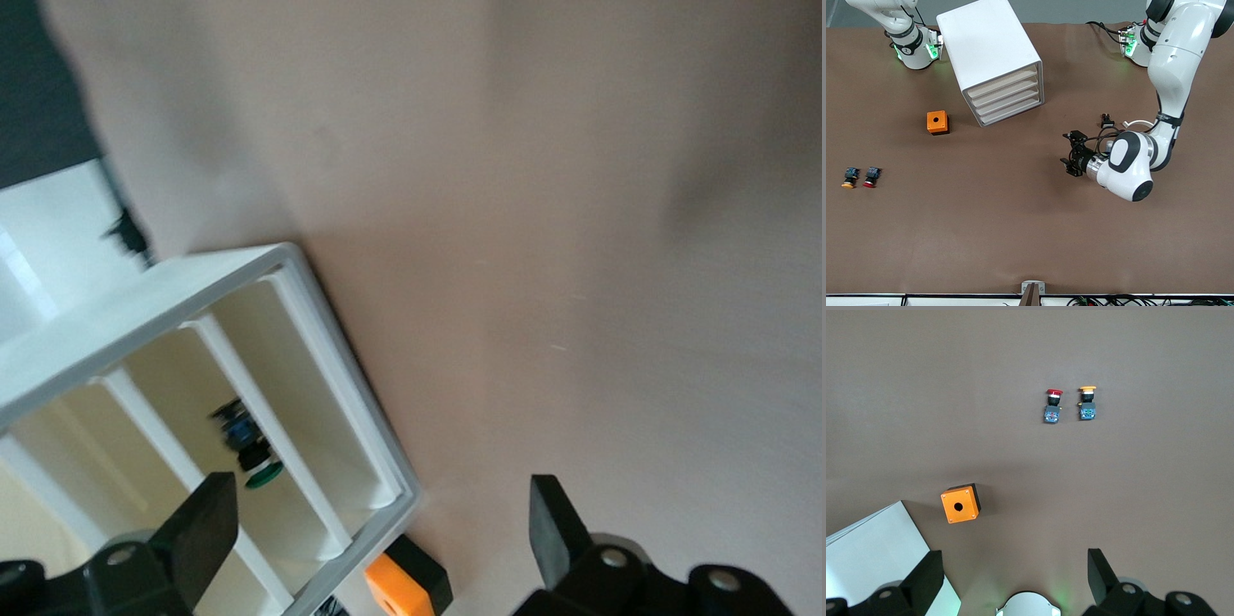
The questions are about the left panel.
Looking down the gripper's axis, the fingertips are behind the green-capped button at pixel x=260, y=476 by 27.4 cm.
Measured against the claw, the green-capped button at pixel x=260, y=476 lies left.
